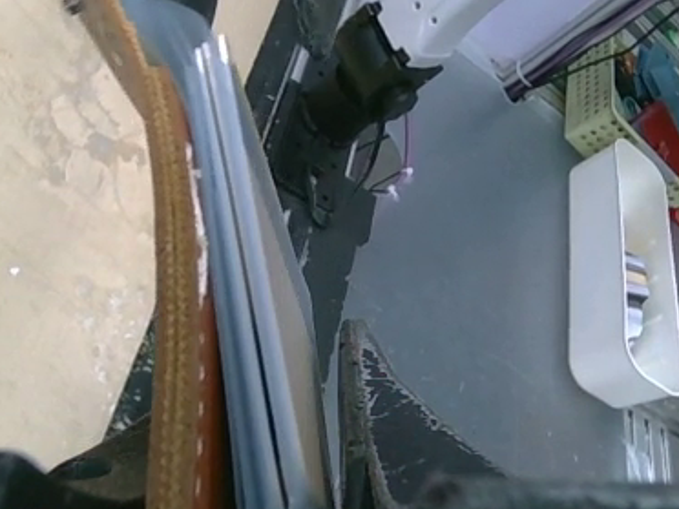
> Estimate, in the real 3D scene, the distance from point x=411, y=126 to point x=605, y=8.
About 291 mm apart.
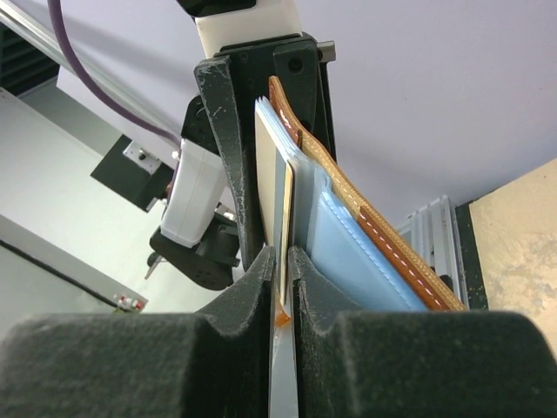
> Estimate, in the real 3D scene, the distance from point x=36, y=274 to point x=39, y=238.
About 270 mm apart.
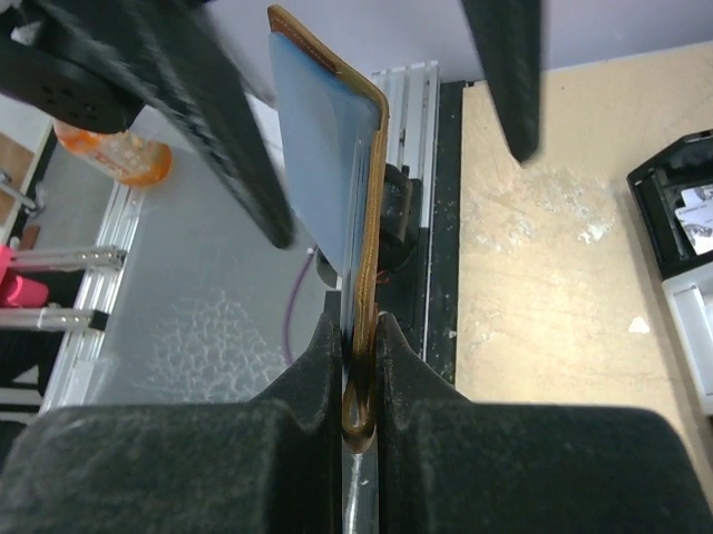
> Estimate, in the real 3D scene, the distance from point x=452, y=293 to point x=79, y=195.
About 2324 mm apart.
